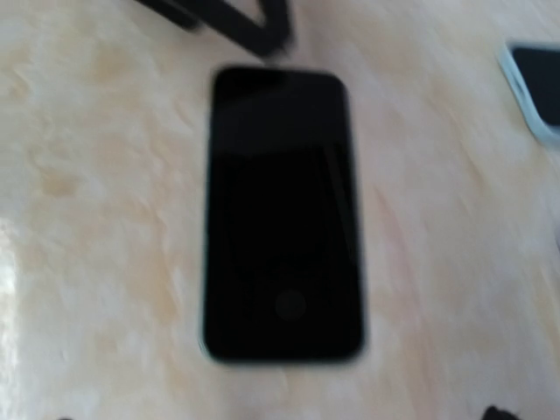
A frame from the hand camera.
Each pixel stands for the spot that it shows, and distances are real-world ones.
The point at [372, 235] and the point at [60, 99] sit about 17.4 cm from each other.
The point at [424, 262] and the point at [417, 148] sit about 6.5 cm from each other.
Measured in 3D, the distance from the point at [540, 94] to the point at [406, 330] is 17.9 cm.
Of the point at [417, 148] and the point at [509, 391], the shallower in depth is the point at [509, 391].
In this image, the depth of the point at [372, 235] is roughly 21.4 cm.
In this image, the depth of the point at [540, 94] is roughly 25.5 cm.
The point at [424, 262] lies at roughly 21.3 cm from the camera.
